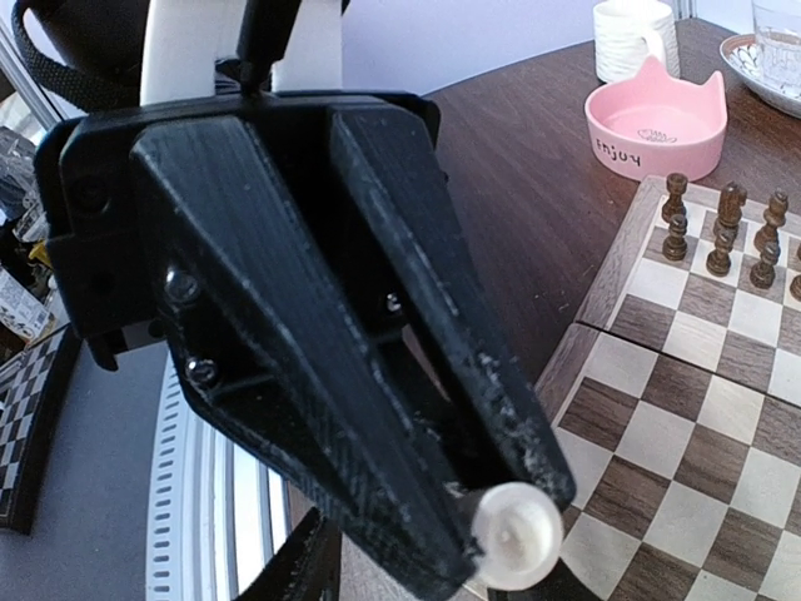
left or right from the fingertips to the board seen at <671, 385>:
right
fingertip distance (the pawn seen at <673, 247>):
8 inches
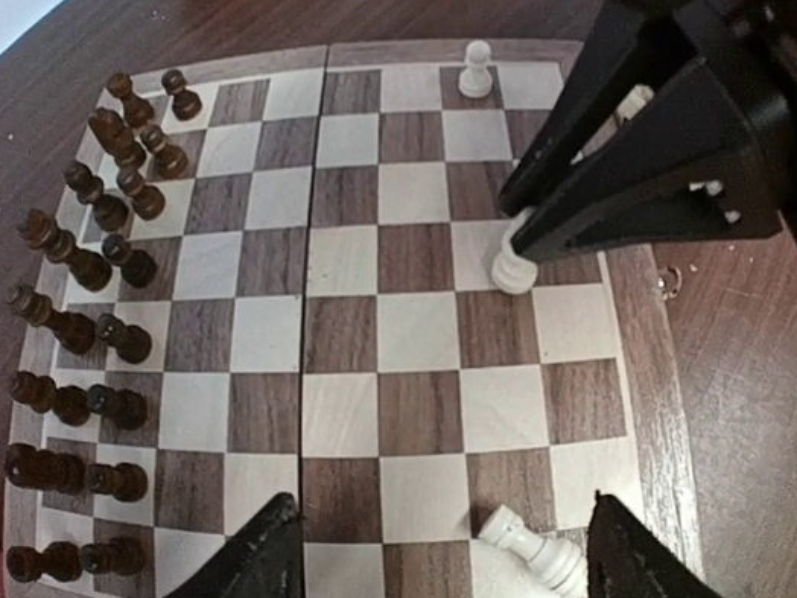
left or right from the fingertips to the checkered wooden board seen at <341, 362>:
left
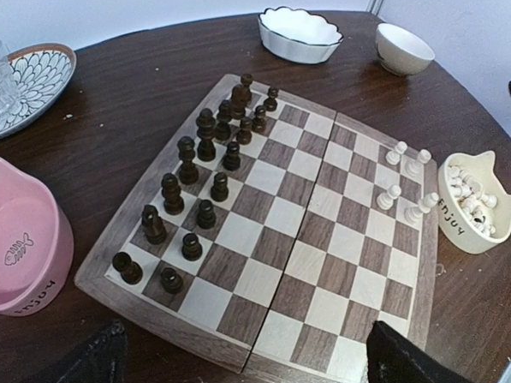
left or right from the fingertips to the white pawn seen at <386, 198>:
right
